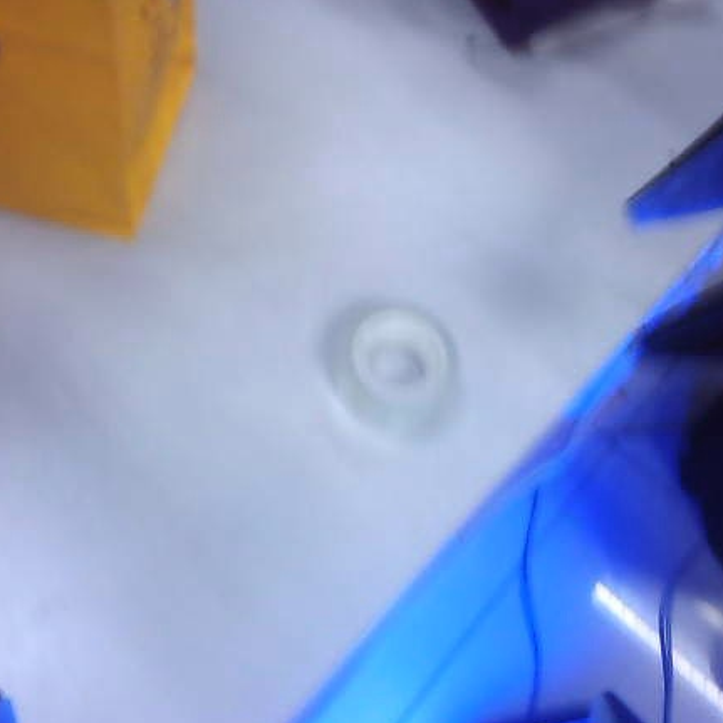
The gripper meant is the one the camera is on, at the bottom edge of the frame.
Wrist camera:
- how far to the yellow paper bag at (32, 103) from gripper tips in each direction
A rough figure will do.
- left 102 millimetres; up 43 millimetres; forward 195 millimetres
